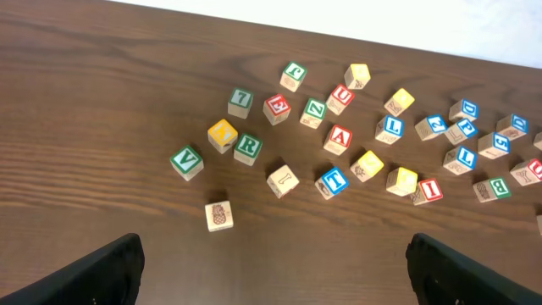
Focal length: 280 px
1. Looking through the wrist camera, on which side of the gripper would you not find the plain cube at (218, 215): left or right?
Right.
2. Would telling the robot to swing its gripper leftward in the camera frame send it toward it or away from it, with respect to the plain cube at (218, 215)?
Toward it.
